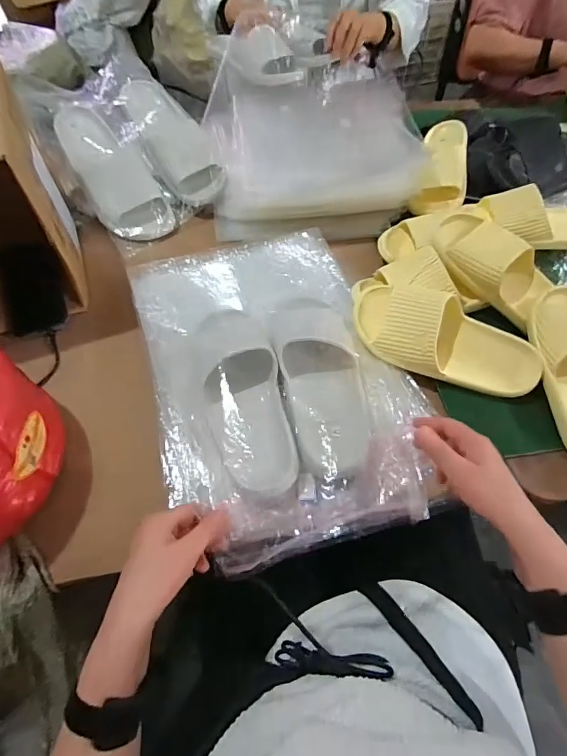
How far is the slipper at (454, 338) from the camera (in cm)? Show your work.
Opposite edges: (354, 309), (542, 368)
Real span across the view ≈ 26.6 cm
Span in pixels = √((542 - 354)² + (368 - 309)²) = 197 px
Focal length ≈ 400 px
Distance from the camera = focal length · real span / span in pixels = 400 · 26.6 / 197 = 54.0 cm
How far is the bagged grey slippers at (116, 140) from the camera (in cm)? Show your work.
Opposite edges: (37, 50), (184, 220)
Real span across the view ≈ 43.2 cm
Span in pixels = √((184 - 37)² + (220 - 50)²) = 225 px
Distance from the camera = focal length · real span / span in pixels = 400 · 43.2 / 225 = 76.8 cm
